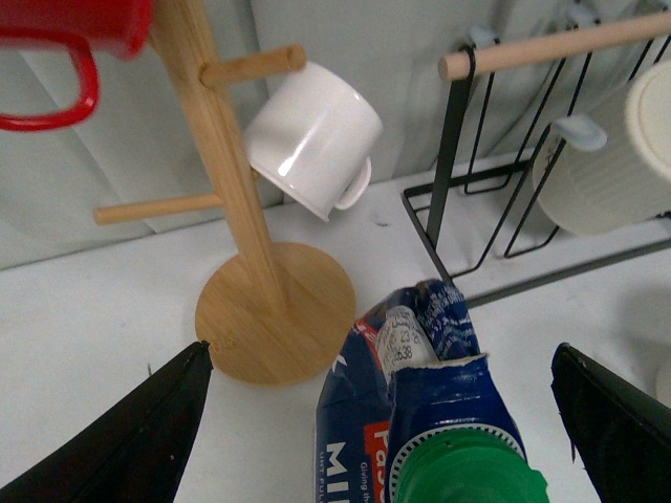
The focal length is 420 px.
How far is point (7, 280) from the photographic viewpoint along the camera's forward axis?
0.37 meters

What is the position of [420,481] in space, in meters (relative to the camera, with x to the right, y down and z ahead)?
(0.017, 0.044, 0.082)

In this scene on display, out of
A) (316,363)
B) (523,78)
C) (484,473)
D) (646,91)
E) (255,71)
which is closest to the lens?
(484,473)

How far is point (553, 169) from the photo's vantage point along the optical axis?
0.910 feet

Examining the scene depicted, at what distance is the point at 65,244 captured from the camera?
363 millimetres

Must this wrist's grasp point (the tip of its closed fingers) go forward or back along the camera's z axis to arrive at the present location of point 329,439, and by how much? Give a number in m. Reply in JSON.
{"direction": "forward", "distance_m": 0.062}

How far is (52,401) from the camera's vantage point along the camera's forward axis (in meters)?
0.30

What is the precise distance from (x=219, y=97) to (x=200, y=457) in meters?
0.23

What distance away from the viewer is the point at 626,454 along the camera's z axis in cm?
7.7

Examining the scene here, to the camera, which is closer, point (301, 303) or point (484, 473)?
point (484, 473)

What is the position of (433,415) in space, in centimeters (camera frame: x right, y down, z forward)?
(2.0, 3.3, 8.6)

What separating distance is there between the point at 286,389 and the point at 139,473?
0.24 m

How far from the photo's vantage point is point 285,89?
22.9cm

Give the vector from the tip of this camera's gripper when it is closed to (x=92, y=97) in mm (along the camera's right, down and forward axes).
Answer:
(-87, -73, 32)

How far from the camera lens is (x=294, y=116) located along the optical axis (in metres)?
0.22

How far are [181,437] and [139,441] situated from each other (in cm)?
1.7

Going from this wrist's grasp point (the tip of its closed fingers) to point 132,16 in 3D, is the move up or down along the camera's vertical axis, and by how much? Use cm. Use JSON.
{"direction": "up", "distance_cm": 8.9}

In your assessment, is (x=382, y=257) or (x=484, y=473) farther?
(x=382, y=257)

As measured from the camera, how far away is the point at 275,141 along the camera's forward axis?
0.22m

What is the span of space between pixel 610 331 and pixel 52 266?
0.47 m

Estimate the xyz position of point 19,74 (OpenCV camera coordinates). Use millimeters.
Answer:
(-176, -102, 231)

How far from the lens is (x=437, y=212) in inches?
12.75

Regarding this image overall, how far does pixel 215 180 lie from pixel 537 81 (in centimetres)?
27.4

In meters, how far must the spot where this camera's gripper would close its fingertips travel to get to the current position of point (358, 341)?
0.06

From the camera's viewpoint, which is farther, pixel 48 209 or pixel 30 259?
pixel 30 259

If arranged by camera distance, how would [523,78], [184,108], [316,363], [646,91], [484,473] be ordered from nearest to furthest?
1. [484,473]
2. [184,108]
3. [646,91]
4. [316,363]
5. [523,78]
